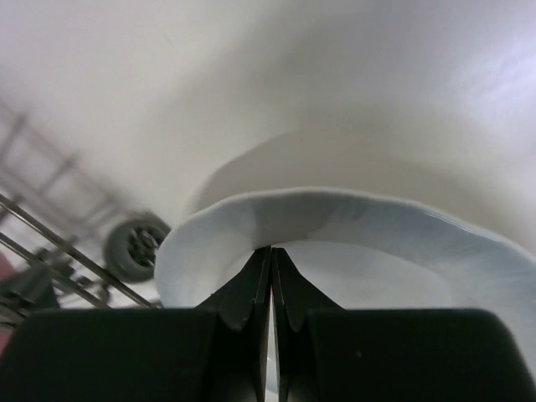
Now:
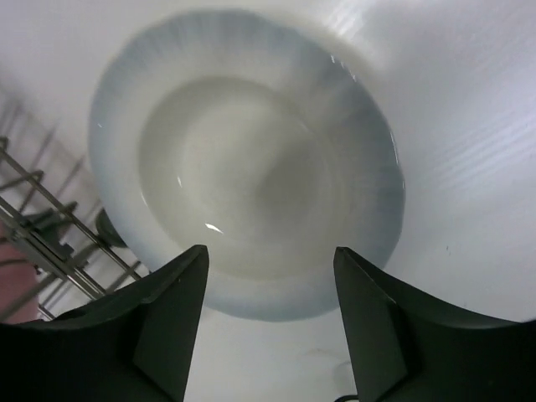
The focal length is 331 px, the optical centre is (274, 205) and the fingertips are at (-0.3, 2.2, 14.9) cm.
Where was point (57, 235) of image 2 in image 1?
[56, 301]
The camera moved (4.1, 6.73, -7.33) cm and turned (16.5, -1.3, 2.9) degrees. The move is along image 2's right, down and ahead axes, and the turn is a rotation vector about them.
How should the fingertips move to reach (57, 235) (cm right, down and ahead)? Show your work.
Same point in image 1: (56, 301)
Lens distortion: small
Corrected for the turn = (56, 301) rotated by (-16.5, 1.3, -2.9) degrees = (44, 428)
Disparity in y = 428 − 235 = 193 px
Pixels from centre = 428 − 205 = 223 px
Depth = (focal length × move down − pixels from centre × move ahead) ÷ disparity = (331 × 6.73 − 223 × (-7.33)) ÷ 193 = (2227.63 − (-1634.59)) ÷ 193 = 3862.22 ÷ 193 = 20.0 cm
Right of the camera ≈ -13.3 cm
Down from the camera ≈ 1.9 cm
From the fingertips = (right, down, depth) − fingertips = (-13.3, 1.9, 20.0) − (-0.3, 2.2, 14.9) = (-13.0, -0.3, 5.1) cm
Between the fingers? no
